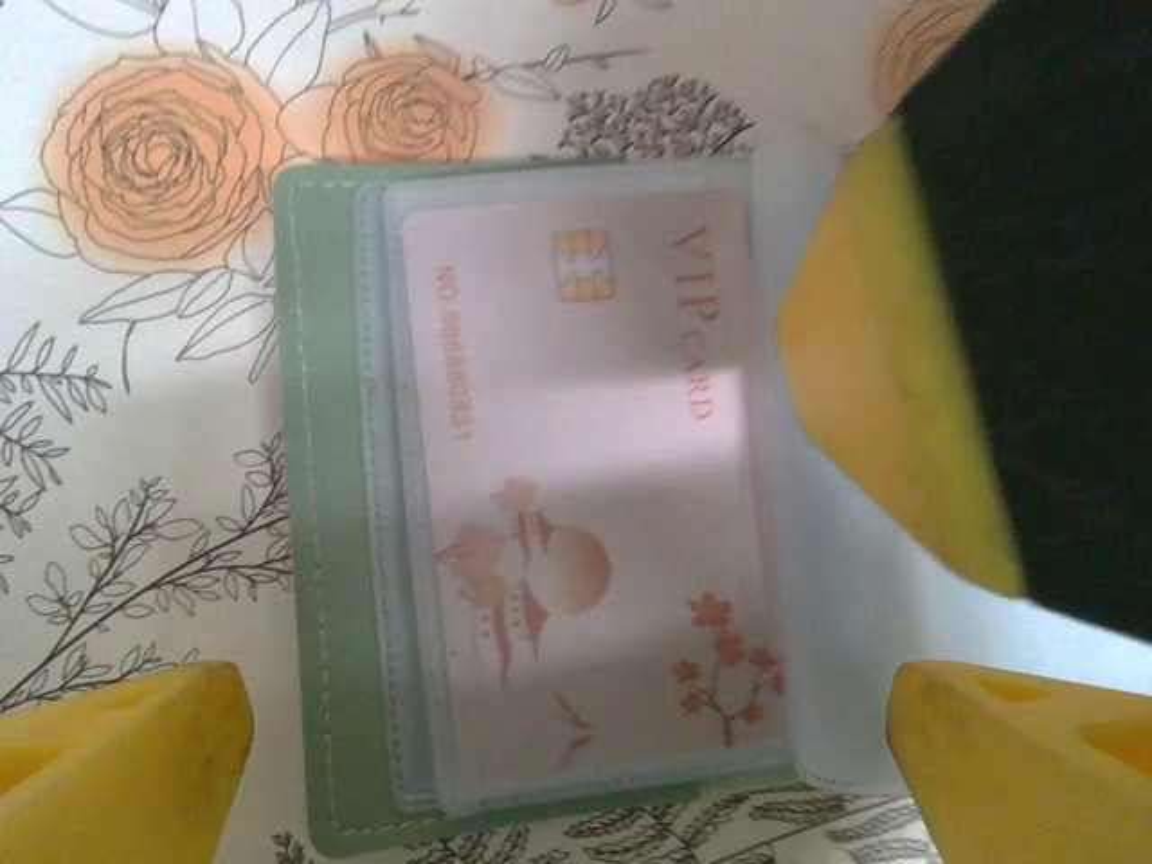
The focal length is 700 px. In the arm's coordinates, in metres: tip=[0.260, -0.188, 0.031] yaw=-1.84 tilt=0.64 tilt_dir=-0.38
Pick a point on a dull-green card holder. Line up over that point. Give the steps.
Dull-green card holder: pixel (357, 818)
Going straight down, the gripper lands at: (591, 680)
Offset right in the image ~ -0.034 m
Offset up in the image ~ -0.019 m
Image right, in the arm's axes = (cos(yaw), sin(yaw)) = (cos(-1.84), sin(-1.84)) = (-0.266, -0.964)
Image up, in the arm's axes = (-sin(yaw), cos(yaw)) = (0.964, -0.266)
Move = offset right * image right + offset up * image up = -0.034 * (-0.266, -0.964) + (-0.019) * (0.964, -0.266) = (-0.009, 0.038) m
New position = tip + move = (0.260, -0.188) + (-0.009, 0.038) = (0.251, -0.150) m
Length of the move = sqrt((-0.009)**2 + 0.038**2) = 0.039 m
Lined up to begin with (within 0.02 m)? 0.039 >= 0.02, so no
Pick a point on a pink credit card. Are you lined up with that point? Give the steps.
Pink credit card: pixel (602, 594)
Going straight down, the gripper lands at: (591, 680)
Offset right in the image ~ 0.001 m
Offset up in the image ~ 0.012 m
Image right, in the arm's axes = (cos(yaw), sin(yaw)) = (cos(-1.84), sin(-1.84)) = (-0.266, -0.964)
Image up, in the arm's axes = (-sin(yaw), cos(yaw)) = (0.964, -0.266)
Move = offset right * image right + offset up * image up = 0.001 * (-0.266, -0.964) + 0.012 * (0.964, -0.266) = (0.011, -0.004) m
New position = tip + move = (0.260, -0.188) + (0.011, -0.004) = (0.271, -0.192) m
Length of the move = sqrt(0.011**2 + (-0.004)**2) = 0.012 m
Lined up (within 0.02 m)? 0.012 < 0.02, so yes
